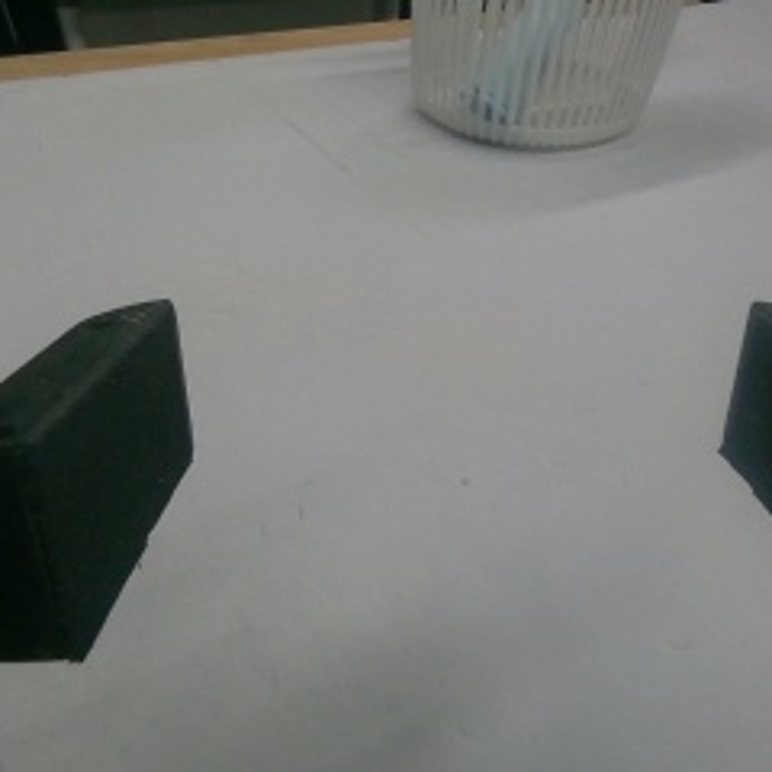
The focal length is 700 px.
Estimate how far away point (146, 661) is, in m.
0.139
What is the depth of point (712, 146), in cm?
36.6
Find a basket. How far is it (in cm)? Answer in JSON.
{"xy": [548, 69], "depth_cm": 30.9}
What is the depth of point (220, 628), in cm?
14.5
